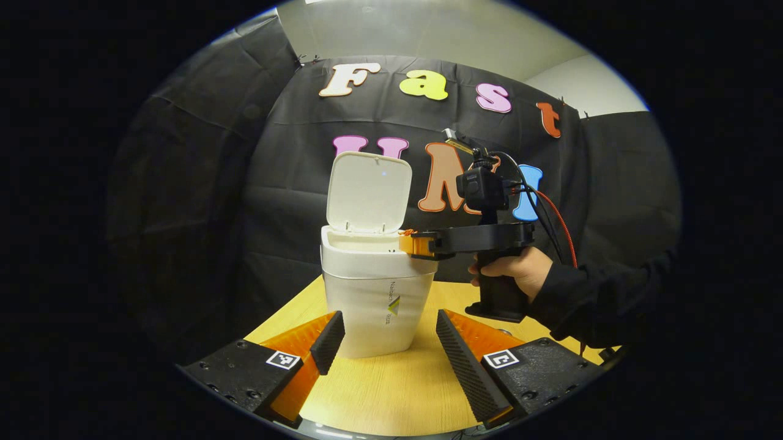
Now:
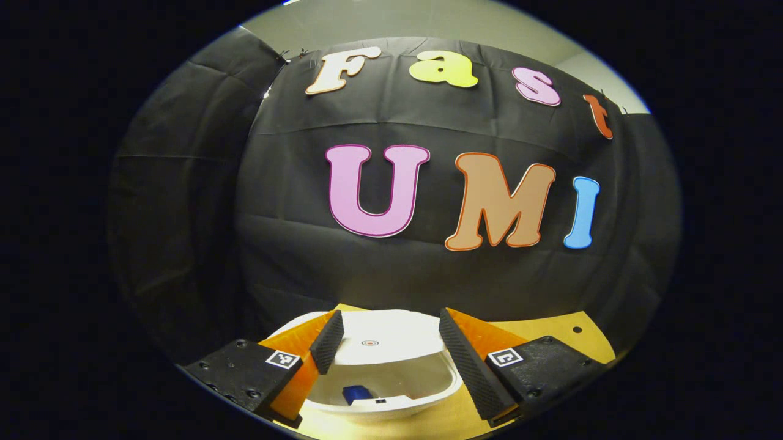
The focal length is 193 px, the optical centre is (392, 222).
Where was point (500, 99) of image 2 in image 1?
[462, 109]
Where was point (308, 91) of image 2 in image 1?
[320, 93]
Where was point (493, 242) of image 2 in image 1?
[453, 207]
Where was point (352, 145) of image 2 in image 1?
[353, 136]
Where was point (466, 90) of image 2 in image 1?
[438, 102]
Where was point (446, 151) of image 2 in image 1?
[421, 143]
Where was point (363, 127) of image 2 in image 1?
[363, 124]
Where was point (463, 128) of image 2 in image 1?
[433, 128]
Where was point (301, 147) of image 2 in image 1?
[312, 136]
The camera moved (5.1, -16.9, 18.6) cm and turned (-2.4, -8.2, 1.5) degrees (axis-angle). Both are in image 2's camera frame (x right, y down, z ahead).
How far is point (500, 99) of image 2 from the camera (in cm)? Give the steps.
Same point in image 1: (462, 109)
Lens distortion: too large to triangulate
Depth by eye ~ 41.5 cm
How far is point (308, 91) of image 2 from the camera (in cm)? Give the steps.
Same point in image 1: (320, 93)
Lens distortion: too large to triangulate
Depth by eye ~ 52.1 cm
